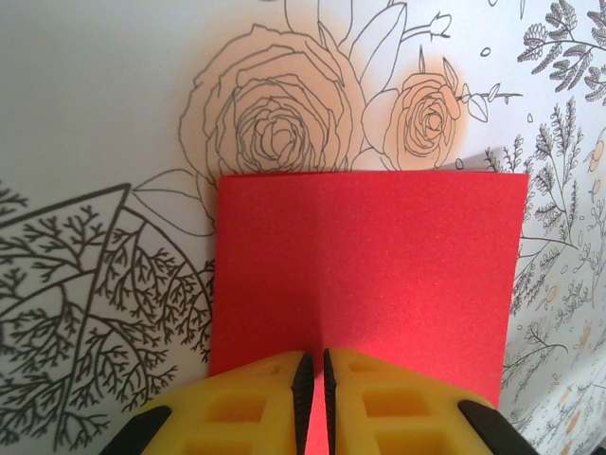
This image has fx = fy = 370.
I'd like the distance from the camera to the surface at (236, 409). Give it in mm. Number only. 72
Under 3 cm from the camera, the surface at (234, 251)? no
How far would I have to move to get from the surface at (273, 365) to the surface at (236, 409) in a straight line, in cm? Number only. 1.2
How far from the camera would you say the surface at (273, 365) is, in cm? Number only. 8.0
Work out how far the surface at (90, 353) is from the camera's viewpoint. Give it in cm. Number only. 6.2
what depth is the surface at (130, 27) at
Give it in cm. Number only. 5.2
